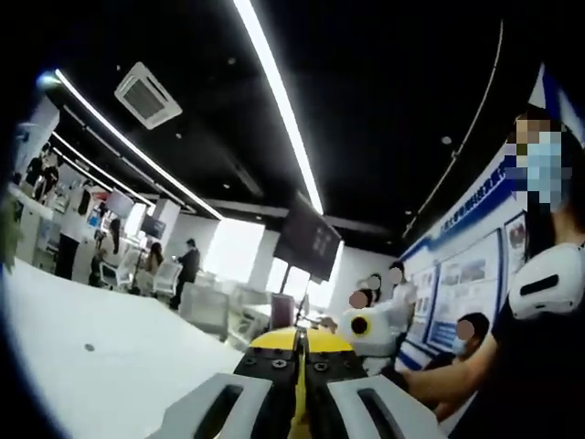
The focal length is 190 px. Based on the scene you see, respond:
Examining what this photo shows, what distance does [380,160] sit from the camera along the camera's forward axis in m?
2.234

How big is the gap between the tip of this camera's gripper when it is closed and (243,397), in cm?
8.2

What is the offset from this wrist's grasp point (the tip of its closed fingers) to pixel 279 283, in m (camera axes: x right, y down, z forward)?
(-0.594, 1.108, 4.771)

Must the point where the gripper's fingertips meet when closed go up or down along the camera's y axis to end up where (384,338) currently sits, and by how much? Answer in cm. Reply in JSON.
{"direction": "down", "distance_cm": 6.5}

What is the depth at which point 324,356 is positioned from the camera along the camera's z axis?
0.236ft

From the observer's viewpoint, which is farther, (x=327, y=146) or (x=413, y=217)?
(x=413, y=217)

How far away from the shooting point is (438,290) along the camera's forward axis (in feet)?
6.454

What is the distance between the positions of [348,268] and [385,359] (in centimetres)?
476.9

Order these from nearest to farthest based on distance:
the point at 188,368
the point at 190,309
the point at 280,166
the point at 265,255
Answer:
the point at 188,368 < the point at 190,309 < the point at 280,166 < the point at 265,255

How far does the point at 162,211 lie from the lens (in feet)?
16.050

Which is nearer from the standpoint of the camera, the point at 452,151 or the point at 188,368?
the point at 188,368

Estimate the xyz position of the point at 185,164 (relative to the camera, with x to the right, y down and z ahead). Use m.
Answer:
(-2.293, -1.465, 3.074)

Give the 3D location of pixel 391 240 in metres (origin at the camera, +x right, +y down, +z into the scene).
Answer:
(2.077, 0.044, 4.174)

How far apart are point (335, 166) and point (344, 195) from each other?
0.756 metres

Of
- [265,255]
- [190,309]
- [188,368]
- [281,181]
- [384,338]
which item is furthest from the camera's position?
[265,255]

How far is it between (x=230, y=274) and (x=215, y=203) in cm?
199.6

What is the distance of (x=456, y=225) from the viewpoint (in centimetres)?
189.4

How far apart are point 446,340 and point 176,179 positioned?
17.662ft

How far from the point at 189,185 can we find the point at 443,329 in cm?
539.1

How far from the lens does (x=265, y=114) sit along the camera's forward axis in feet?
6.185

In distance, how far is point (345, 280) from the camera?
15.343 ft

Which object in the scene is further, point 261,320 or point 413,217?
point 413,217

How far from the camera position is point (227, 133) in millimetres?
2234

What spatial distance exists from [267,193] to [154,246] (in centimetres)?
244.4

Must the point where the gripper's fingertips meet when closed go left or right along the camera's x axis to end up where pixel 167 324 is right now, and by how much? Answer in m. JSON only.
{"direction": "left", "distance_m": 0.683}

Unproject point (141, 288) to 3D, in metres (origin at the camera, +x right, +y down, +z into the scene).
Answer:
(-2.663, 0.816, 2.294)

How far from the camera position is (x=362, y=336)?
0.201m
